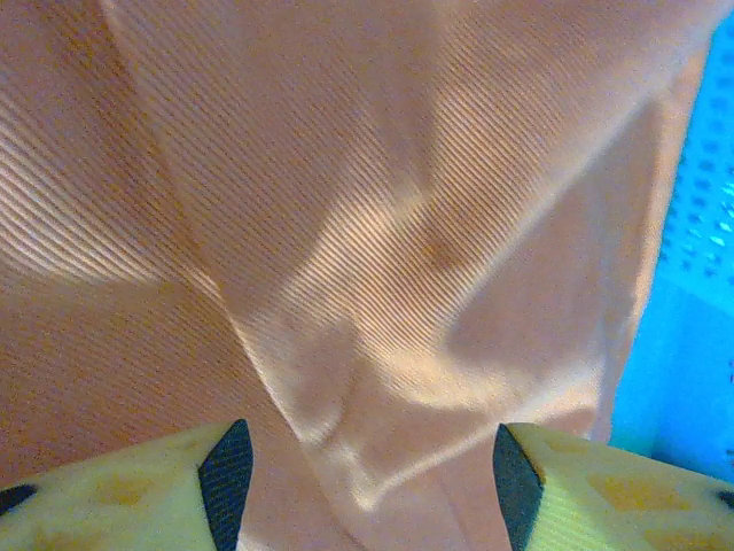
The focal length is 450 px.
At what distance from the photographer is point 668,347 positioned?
0.496 m

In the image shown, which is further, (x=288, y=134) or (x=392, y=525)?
(x=392, y=525)

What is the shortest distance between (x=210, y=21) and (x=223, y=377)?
0.243 feet

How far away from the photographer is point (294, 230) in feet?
0.334

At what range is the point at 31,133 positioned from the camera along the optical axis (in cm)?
7.1

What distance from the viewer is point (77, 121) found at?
0.074 metres

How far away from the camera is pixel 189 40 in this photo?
0.079 meters

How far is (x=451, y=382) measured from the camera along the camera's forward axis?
0.144 metres

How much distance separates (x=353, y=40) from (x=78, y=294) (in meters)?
0.075

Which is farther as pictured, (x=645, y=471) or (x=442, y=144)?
(x=442, y=144)

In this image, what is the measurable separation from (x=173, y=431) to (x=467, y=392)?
0.297 ft

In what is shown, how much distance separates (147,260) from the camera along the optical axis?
8.7cm

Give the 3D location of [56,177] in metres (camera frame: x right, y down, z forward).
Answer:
(-0.052, -0.016, 0.075)

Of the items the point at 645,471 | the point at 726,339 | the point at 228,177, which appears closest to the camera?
the point at 645,471

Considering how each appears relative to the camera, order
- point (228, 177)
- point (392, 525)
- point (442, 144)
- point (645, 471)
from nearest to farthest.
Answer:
1. point (645, 471)
2. point (228, 177)
3. point (442, 144)
4. point (392, 525)

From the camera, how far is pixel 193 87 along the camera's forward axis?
0.262 ft

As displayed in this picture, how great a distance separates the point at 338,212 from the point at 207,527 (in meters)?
0.068

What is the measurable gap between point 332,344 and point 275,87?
0.208 ft

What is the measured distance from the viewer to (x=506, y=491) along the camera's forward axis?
8.5 cm

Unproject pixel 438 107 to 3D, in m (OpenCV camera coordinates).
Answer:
(0.017, -0.040, 0.106)

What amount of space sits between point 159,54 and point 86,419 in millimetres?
70

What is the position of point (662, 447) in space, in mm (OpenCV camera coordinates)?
(424, 246, 640)

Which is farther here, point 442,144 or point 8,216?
point 442,144
